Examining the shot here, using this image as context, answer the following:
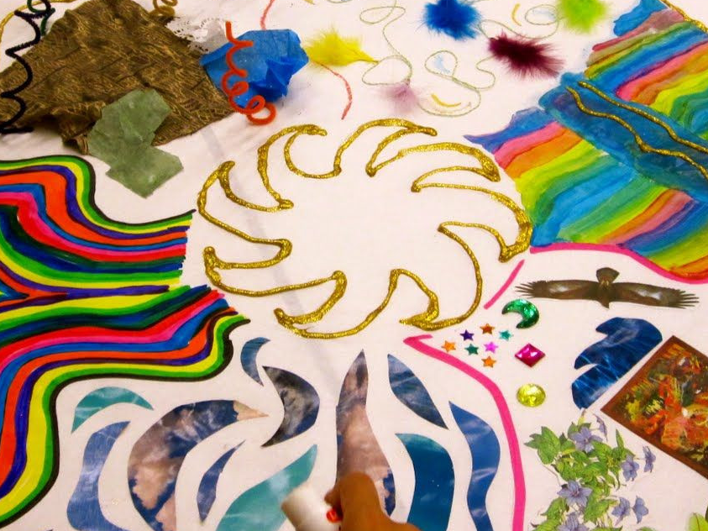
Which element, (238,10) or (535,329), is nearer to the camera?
(535,329)

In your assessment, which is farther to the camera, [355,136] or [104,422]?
[355,136]

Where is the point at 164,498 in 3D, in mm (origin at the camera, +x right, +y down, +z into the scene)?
(-137, 168, 759)

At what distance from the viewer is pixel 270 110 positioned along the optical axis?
1024 millimetres

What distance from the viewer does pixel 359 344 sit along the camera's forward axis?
2.76 feet

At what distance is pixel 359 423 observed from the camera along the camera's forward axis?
796mm

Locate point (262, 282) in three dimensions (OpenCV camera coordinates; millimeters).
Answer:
(-78, 14, 883)

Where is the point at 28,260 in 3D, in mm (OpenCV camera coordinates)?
(-283, -4, 894)

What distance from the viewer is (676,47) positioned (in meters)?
1.08

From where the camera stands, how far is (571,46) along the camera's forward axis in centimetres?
108

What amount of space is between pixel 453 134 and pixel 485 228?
12 centimetres

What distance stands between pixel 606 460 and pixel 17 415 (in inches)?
17.5

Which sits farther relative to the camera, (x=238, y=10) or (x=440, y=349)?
(x=238, y=10)

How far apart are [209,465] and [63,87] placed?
0.45m

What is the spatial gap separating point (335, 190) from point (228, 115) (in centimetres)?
15

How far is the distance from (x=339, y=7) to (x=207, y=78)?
18cm

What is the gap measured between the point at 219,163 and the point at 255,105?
8cm

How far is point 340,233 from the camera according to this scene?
3.01ft

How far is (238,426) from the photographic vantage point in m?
0.80

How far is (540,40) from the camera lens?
3.58 feet

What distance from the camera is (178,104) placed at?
1.02 meters
